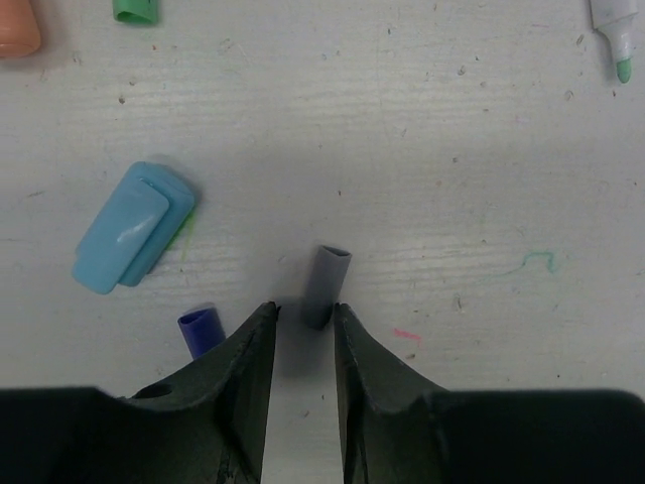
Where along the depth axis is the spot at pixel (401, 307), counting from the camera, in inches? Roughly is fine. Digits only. 6
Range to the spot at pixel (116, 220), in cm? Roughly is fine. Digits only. 12
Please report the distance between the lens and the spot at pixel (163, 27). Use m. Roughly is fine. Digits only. 0.13
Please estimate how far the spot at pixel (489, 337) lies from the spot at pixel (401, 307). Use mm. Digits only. 40
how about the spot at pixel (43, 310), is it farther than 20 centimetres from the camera No
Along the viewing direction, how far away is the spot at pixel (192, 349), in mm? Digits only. 145
